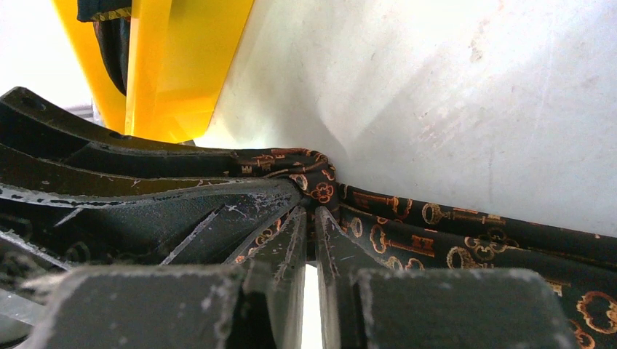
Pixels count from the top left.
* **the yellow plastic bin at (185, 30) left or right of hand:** left
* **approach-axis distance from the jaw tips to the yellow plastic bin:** 2.7 inches
